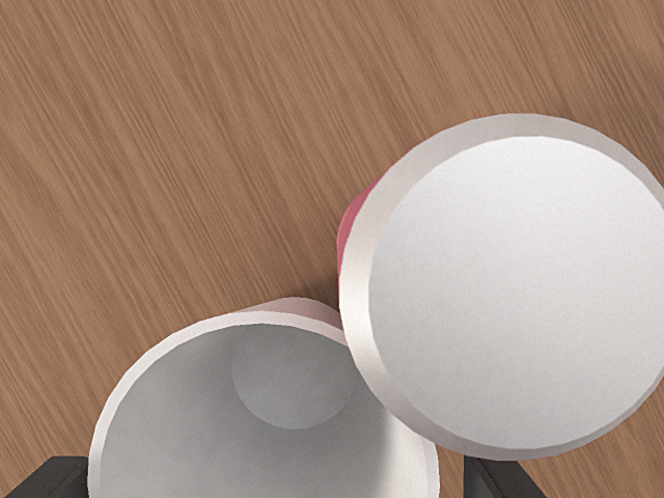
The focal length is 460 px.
Measured sideways from the fingers, the position of point (225, 287) is 0.031 m left.
Depth-wise, along the approach, the cup near (255, 416) lies in front of the fingers by 0.073 m.
The can near (507, 286) has a depth from the camera of 0.065 m.
To line the gripper up with the can near (507, 286), it should move 0.037 m right and 0.063 m up.
The arm's lateral step to align the jaws with point (607, 53) is 0.131 m right.
Measured left/right from the fingertips, the cup near (255, 416) sits 0.018 m left.
The camera sees point (225, 287) at a depth of 0.201 m.
